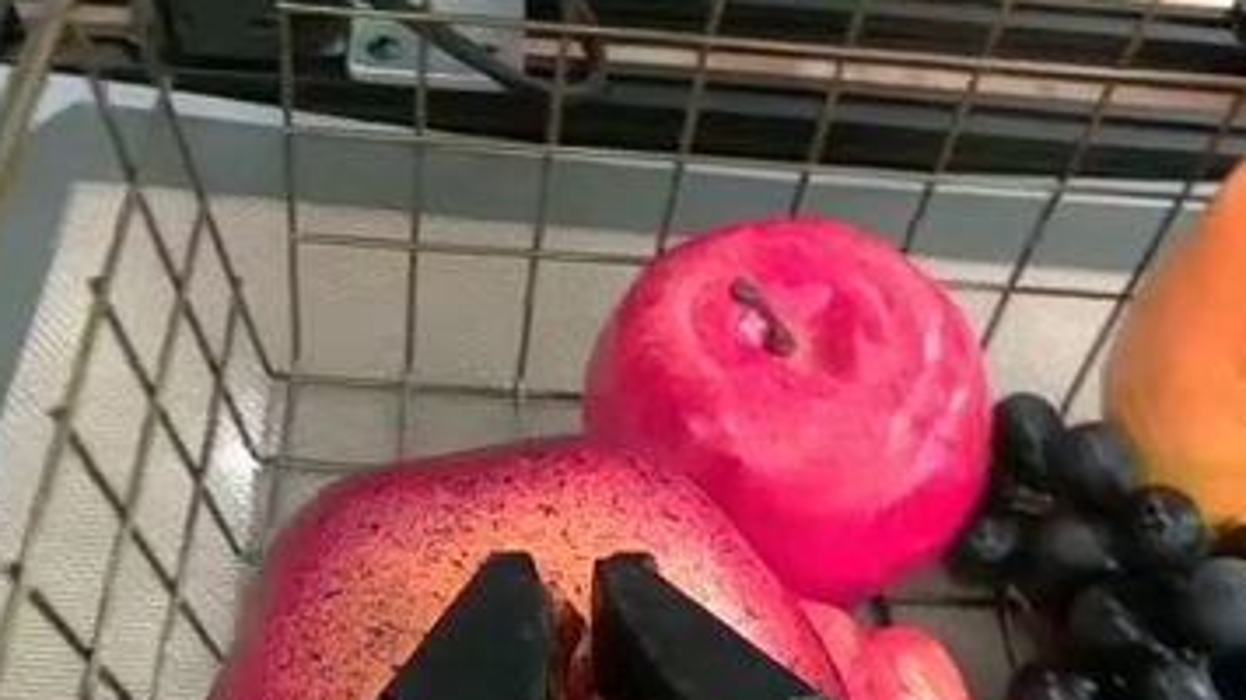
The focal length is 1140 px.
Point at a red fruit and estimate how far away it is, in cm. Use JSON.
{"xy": [785, 365], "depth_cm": 19.0}
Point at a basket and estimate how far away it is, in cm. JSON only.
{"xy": [264, 295], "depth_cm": 27.8}
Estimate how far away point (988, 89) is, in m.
0.327
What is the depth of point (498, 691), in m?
0.076
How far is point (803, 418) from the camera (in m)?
0.184
